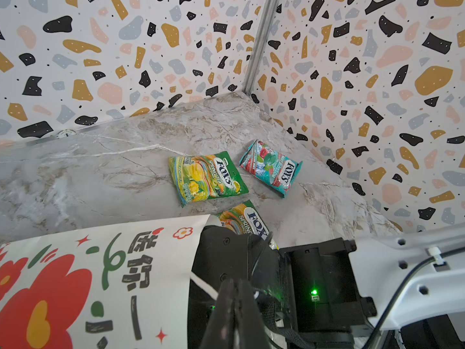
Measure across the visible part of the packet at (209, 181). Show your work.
True span ≈ 10.9 cm
Edges: (204, 155), (213, 198)
Apparent span = √((213 - 204)² + (198 - 155)²) = 44 px
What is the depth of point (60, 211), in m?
0.40
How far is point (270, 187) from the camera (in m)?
0.57
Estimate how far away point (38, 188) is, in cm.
41.2
